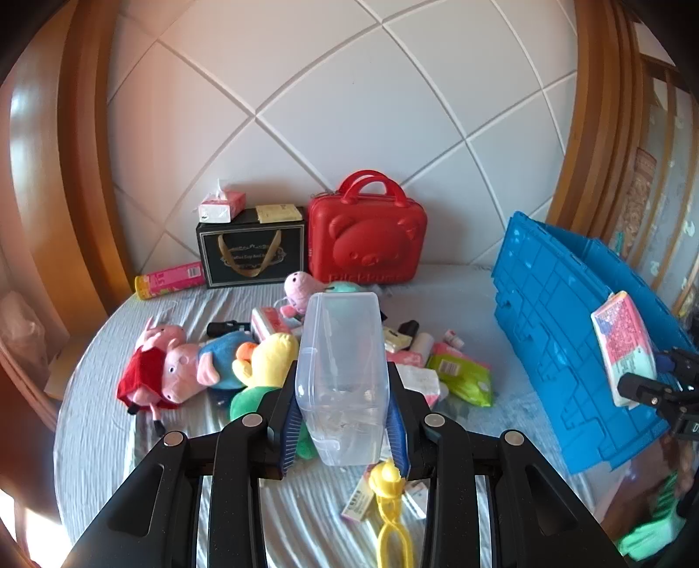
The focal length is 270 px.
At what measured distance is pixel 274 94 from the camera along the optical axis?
1.690ft

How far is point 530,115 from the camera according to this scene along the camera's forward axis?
59.1cm

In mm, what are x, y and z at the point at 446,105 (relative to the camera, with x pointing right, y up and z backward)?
(289, 548, -582)

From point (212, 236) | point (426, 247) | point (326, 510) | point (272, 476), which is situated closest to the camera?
point (272, 476)

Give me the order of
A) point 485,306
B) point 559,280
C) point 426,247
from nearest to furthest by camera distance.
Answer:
point 559,280, point 485,306, point 426,247

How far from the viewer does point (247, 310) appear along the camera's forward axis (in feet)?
2.061

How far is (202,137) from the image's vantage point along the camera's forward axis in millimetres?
542

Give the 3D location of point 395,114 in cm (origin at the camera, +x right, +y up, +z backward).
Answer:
(13.6, 49.5, -59.2)

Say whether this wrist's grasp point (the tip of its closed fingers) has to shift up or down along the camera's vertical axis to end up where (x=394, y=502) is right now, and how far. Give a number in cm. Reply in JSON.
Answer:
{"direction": "down", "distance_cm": 25.5}

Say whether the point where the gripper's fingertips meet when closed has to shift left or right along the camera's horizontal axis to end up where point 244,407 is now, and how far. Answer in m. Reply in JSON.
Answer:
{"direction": "left", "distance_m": 0.138}

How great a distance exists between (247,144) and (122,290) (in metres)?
0.592

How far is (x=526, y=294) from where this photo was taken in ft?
1.640

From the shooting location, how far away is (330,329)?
0.339 feet

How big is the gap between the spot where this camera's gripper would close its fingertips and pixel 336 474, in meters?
0.328

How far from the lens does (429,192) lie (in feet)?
2.471

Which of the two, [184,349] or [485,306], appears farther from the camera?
[485,306]

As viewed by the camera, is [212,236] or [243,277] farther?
[243,277]

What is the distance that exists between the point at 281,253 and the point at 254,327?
0.253 metres

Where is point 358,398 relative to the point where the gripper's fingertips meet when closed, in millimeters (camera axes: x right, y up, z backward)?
(5, 1, 43)

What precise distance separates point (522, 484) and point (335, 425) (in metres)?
0.071

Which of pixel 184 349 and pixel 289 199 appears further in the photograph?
pixel 289 199

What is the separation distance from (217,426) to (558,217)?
3.904 ft

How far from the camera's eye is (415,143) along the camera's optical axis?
0.652 m

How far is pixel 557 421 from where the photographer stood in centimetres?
38.5

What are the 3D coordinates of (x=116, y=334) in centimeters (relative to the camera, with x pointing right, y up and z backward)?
(-57.8, -9.1, -49.6)

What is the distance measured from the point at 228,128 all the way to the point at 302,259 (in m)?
0.413

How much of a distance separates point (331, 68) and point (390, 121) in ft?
0.708
